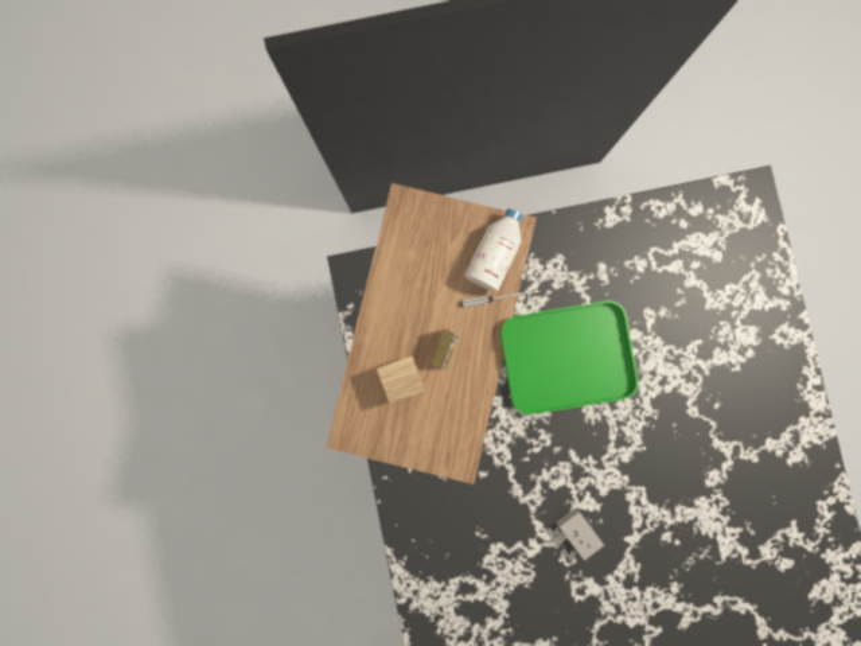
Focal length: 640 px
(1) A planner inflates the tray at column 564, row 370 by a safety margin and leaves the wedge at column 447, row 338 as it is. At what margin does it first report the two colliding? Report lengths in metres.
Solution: 0.07 m
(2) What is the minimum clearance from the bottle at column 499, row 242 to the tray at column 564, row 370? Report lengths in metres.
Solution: 0.05 m
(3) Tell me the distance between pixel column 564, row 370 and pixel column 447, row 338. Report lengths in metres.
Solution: 0.21 m
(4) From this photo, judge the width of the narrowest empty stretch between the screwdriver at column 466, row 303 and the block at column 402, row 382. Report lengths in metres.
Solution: 0.12 m
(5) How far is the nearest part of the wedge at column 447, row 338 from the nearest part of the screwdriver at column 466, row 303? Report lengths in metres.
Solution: 0.05 m
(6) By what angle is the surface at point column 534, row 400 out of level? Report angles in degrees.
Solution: 0 deg
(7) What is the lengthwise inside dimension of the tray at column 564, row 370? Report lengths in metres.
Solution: 0.21 m
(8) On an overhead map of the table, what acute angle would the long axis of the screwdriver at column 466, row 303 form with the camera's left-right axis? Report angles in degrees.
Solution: 9 deg
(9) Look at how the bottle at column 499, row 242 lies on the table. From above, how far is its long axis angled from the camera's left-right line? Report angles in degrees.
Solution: 64 deg
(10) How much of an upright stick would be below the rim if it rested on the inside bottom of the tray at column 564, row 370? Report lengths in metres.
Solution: 0.02 m
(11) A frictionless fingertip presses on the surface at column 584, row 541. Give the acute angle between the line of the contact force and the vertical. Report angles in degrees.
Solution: 1 deg
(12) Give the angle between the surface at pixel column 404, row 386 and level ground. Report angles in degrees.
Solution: 0 deg
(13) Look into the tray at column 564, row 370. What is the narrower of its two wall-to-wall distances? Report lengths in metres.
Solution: 0.17 m
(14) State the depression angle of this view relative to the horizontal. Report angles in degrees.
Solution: 86 deg
